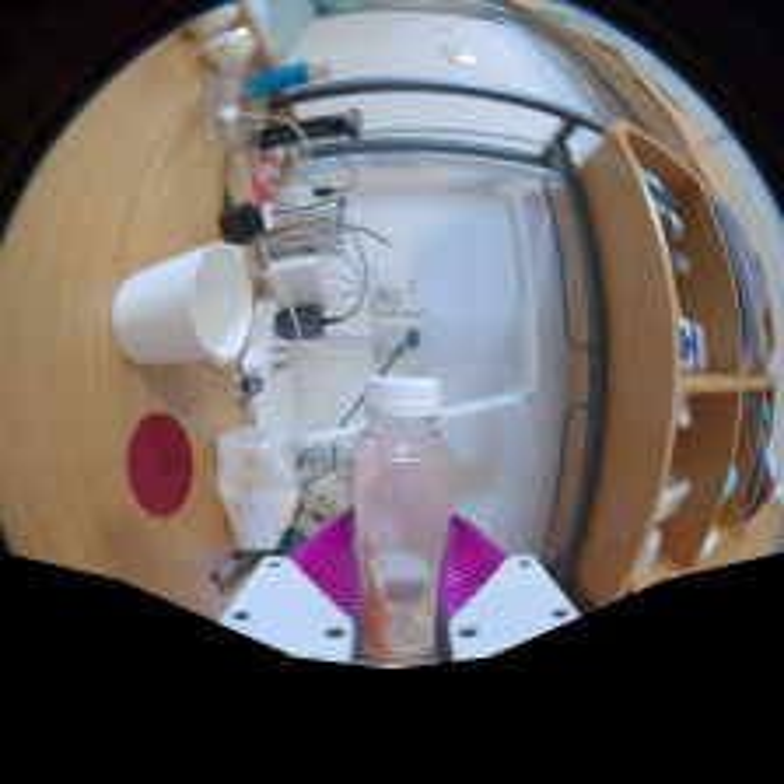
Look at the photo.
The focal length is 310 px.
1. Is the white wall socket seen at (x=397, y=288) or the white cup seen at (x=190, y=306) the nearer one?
white cup
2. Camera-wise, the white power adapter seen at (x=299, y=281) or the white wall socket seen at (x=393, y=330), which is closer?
white power adapter
